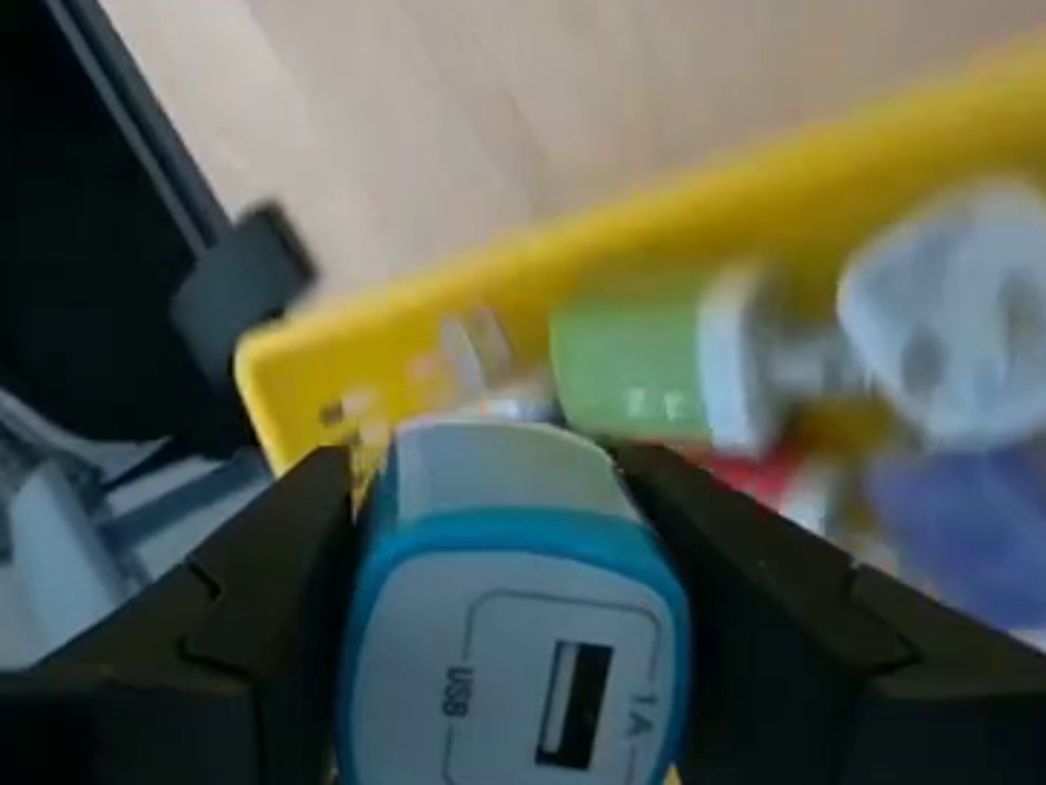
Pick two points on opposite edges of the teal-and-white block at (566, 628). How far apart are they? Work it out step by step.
Physical size ≈ 2.8 cm
Edge pixels: (346, 628), (688, 628)
Size in pixels = 688 - 346 = 342 px
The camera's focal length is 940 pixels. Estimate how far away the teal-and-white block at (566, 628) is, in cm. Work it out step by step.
Depth = focal length · physical size / size in pixels = 940 · 2.8 / 342 = 7.7 cm
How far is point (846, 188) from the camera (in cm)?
15.4
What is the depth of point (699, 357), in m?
0.15
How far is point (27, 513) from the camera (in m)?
0.44
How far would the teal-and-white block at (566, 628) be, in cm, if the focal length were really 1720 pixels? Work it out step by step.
Depth = focal length · physical size / size in pixels = 1720 · 2.8 / 342 = 14.1 cm
